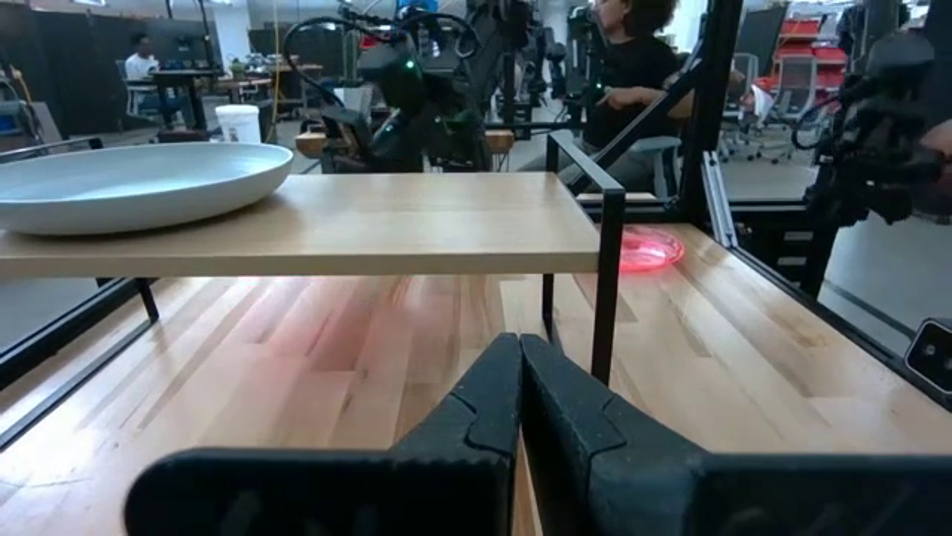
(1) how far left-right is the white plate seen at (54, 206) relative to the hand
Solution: left by 22.2cm
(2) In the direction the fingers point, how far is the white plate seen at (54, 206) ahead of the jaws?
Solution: 13.6cm
